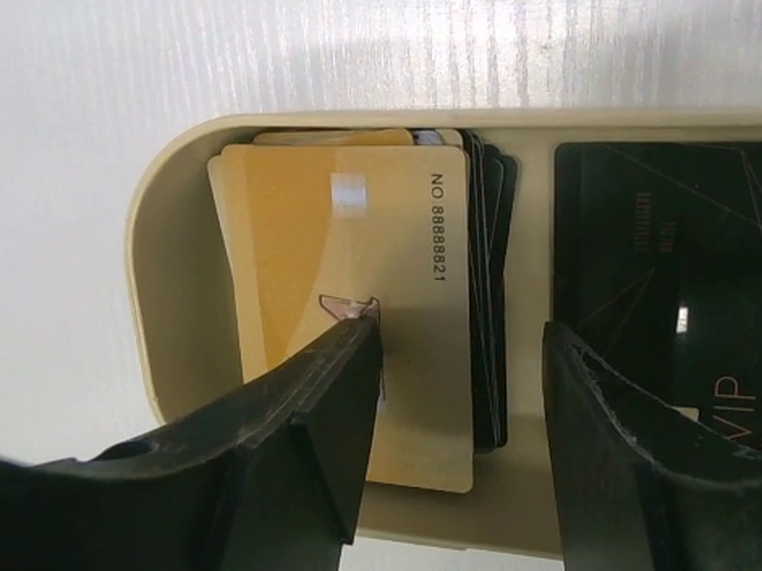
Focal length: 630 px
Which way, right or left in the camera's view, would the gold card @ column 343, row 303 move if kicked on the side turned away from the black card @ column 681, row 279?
right

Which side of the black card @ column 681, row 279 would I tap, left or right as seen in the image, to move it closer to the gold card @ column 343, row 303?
right

